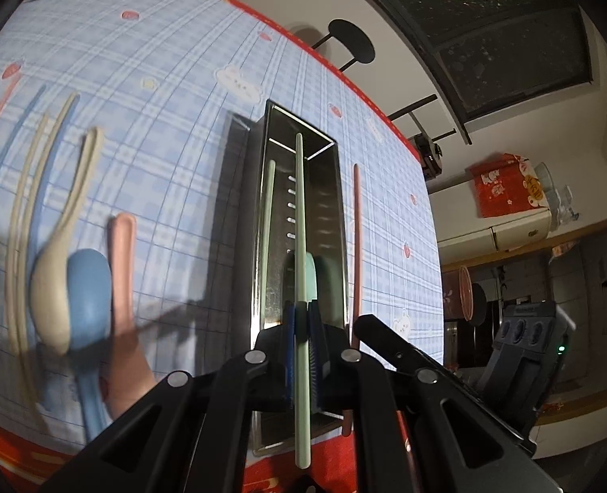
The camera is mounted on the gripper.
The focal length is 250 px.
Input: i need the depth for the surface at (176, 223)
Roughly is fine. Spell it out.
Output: Six inches.
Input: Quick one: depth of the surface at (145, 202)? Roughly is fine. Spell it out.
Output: Six inches.
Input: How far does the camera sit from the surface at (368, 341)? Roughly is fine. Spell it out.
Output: Six inches.
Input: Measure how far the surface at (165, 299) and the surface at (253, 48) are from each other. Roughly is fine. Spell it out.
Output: Fourteen inches.
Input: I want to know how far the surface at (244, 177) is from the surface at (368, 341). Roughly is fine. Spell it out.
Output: Six inches.
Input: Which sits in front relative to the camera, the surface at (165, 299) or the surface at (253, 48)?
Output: The surface at (165, 299).
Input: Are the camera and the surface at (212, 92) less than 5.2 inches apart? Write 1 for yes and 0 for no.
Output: 0
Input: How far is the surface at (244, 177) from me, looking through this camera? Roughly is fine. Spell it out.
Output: Eight inches.
